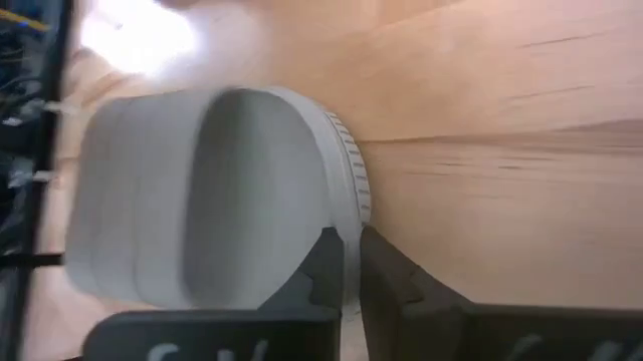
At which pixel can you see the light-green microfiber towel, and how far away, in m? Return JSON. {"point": null, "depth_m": null}
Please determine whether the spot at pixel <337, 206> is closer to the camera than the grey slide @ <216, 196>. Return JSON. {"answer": true}
